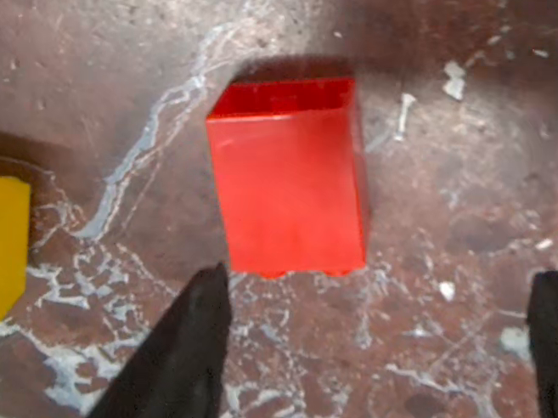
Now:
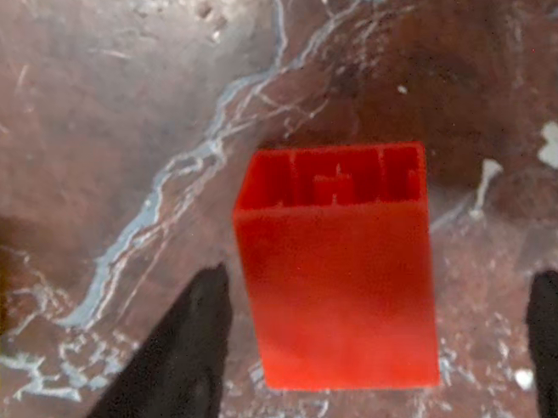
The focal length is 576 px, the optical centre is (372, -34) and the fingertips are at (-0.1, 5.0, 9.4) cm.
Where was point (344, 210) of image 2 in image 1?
[290, 117]
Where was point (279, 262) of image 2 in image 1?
[241, 162]
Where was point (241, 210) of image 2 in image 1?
[212, 117]
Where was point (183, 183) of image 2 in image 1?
[174, 111]
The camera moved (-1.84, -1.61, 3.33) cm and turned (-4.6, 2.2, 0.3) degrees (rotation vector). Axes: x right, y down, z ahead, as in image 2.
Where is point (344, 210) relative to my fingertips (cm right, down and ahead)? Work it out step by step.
In image 1: (290, 117)
Lens distortion: small
Without the rotation = (290, 117) rotated by (4.6, -2.2, -0.3) degrees = (270, 70)
Parallax in y = 70 - 210 = -140 px
Pixels from centre = 70 - (-34) = 104 px
Depth = (focal length * move down - pixels from centre * move ahead) / parallax = (576 * (-1.61) - 104 * 3.33) / (-140) = (-927.36 - 346.32) / (-140) = -1273.68 / (-140) = 9.1 cm
Right of the camera ~ -0.4 cm
Down from the camera ~ 3.6 cm
From the fingertips = (right, down, depth) - fingertips = (-0.4, 3.6, 9.1) - (-0.1, 5.0, 9.4) = (-0.3, -1.4, -0.3) cm
Is that point where the fingertips would close? maybe
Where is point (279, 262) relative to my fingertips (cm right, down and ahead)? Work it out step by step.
In image 1: (241, 162)
Lens distortion: small
Without the rotation = (241, 162) rotated by (4.6, -2.2, -0.3) degrees = (222, 114)
Parallax in y = 114 - 262 = -148 px
Pixels from centre = 114 - (-34) = 148 px
Depth = (focal length * move down - pixels from centre * move ahead) / parallax = (576 * (-1.61) - 148 * 3.33) / (-148) = (-927.36 - 492.84) / (-148) = -1420.2 / (-148) = 9.6 cm
Right of the camera ~ -1.5 cm
Down from the camera ~ 4.6 cm
From the fingertips = (right, down, depth) - fingertips = (-1.5, 4.6, 9.6) - (-0.1, 5.0, 9.4) = (-1.4, -0.4, 0.2) cm
Is that point where the fingertips would close? yes
